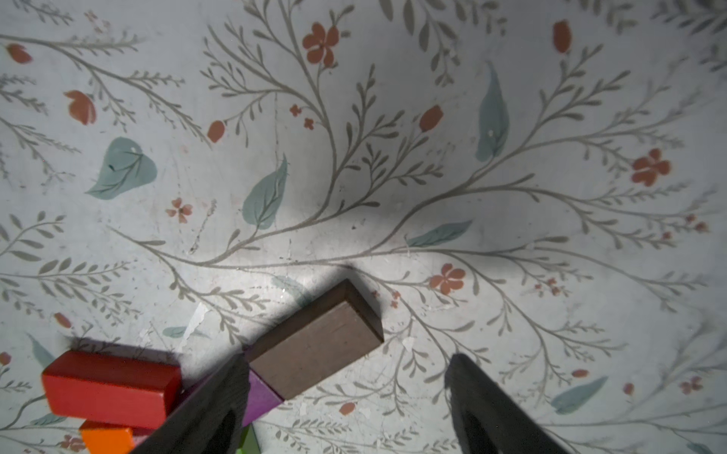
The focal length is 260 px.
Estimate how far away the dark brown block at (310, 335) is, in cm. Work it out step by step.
True size ≈ 3.2 cm
Opposite edges: (295, 313), (335, 372)
Size in the image = sqrt((335 - 295)^2 + (372 - 313)^2) = 71 px
Distance = focal length * true size / size in the image = 260 * 3.2 / 71 = 11.7 cm
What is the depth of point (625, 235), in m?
0.113
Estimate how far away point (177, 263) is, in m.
0.120
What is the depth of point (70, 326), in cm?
13.3
